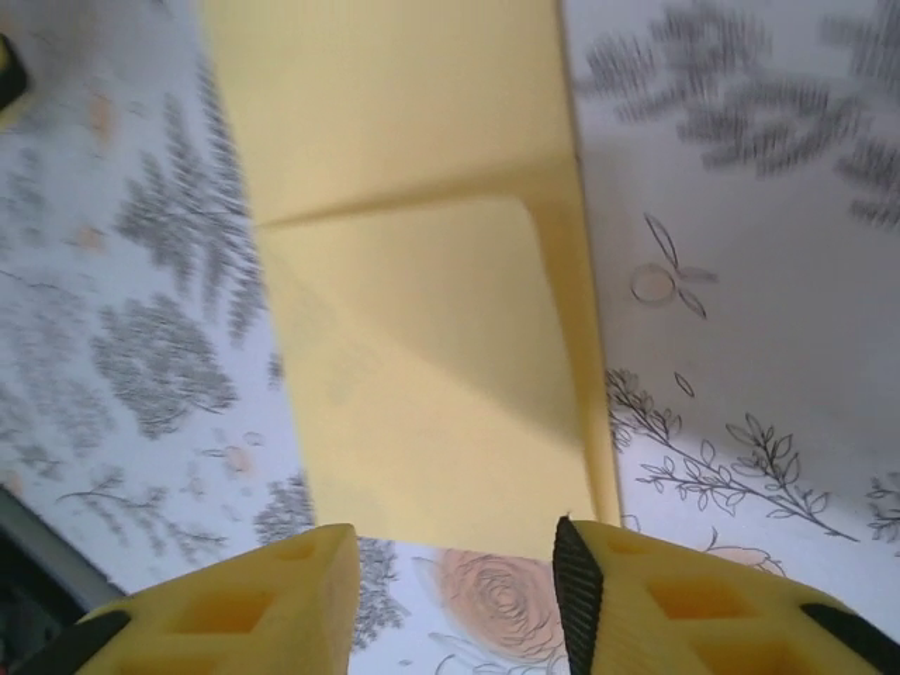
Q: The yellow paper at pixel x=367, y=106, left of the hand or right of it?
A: Left.
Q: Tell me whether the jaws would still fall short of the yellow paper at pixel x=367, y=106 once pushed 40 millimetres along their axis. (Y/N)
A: Y.
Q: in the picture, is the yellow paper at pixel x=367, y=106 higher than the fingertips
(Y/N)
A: Y.
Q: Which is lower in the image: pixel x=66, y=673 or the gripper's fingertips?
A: Pixel x=66, y=673.
